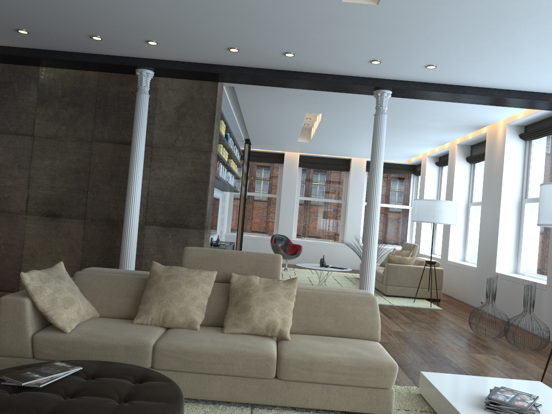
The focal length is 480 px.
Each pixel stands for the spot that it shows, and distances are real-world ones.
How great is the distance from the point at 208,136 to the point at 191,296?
309cm

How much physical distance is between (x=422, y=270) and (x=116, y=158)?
5.42 metres

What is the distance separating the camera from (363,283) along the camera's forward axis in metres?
5.81

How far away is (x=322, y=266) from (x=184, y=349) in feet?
18.9

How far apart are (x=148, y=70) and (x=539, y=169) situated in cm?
575

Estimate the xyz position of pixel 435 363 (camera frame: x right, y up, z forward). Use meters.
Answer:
(1.50, -1.47, 4.49)

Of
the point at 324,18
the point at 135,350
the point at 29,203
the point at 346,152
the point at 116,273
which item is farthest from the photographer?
the point at 346,152

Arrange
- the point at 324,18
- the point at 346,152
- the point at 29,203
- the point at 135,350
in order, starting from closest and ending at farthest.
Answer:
the point at 135,350 → the point at 324,18 → the point at 29,203 → the point at 346,152

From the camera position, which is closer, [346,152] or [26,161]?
[26,161]

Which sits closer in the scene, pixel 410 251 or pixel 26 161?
pixel 26 161

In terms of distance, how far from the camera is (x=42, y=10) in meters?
4.52

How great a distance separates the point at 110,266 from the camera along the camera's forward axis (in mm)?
6081

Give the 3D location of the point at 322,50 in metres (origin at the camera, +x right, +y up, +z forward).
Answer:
(0.48, 1.62, 4.94)

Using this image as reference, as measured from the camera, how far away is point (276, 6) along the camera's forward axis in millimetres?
4010

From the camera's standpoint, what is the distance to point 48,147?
611cm

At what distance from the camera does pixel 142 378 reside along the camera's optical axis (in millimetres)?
2468

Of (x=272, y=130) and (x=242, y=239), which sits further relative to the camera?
(x=242, y=239)

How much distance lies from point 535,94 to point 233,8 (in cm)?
384

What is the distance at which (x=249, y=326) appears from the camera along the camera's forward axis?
11.0ft

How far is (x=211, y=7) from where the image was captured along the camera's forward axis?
163 inches

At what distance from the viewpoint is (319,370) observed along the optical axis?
301cm

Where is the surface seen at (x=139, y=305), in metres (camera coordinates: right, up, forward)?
(-1.02, -0.73, 3.56)

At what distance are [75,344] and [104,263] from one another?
3.21m
